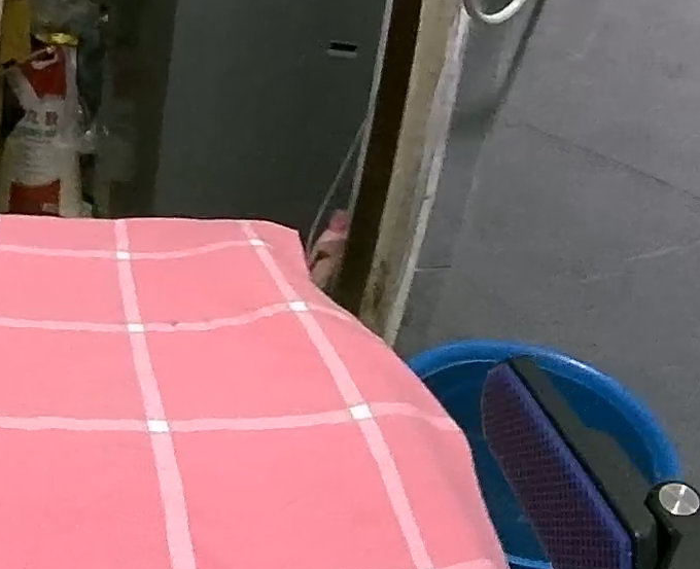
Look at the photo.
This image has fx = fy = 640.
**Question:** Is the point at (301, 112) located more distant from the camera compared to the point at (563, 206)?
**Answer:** yes

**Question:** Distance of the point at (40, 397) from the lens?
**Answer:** 287 mm

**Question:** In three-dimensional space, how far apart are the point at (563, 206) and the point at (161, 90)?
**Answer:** 784 mm

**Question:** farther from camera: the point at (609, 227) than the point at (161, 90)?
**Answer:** no

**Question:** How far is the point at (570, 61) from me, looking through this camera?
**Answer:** 912 mm

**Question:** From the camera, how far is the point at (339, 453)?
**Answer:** 308 mm

